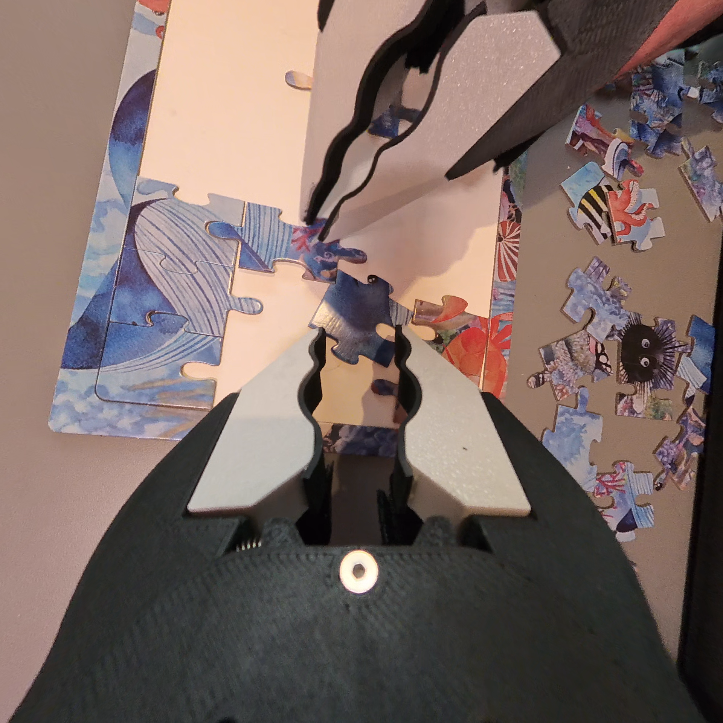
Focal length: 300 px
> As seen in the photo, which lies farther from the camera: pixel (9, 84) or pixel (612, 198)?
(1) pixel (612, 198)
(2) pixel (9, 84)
1
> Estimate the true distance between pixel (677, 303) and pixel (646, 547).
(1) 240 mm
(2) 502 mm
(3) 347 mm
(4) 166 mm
4
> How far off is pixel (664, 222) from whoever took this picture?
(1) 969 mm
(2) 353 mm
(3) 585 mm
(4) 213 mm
4
